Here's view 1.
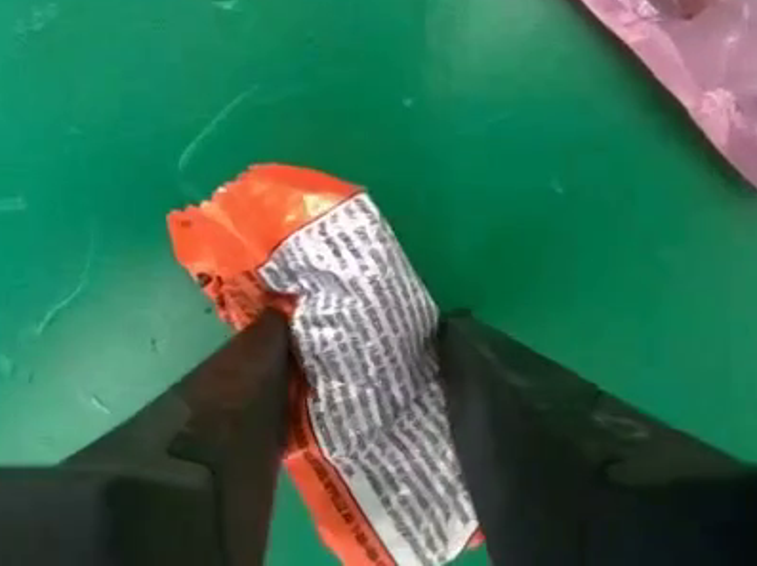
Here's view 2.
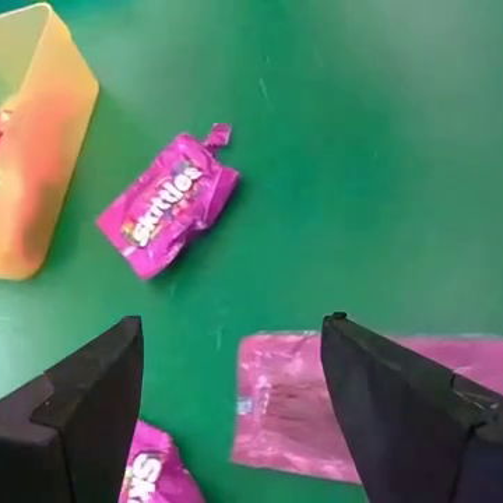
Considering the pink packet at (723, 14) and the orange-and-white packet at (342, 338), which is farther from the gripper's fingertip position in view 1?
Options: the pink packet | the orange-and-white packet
the pink packet
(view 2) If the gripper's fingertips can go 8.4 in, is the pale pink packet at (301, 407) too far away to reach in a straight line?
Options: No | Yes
No
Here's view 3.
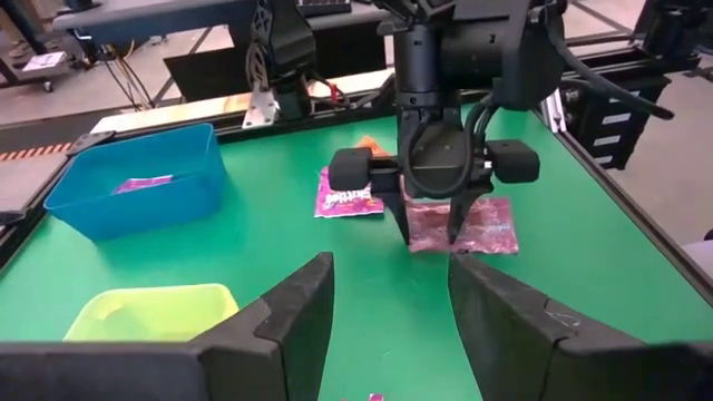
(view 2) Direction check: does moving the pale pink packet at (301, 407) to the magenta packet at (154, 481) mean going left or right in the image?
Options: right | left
left
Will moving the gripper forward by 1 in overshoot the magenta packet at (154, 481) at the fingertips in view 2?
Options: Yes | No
No
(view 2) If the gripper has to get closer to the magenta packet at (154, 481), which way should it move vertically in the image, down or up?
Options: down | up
down
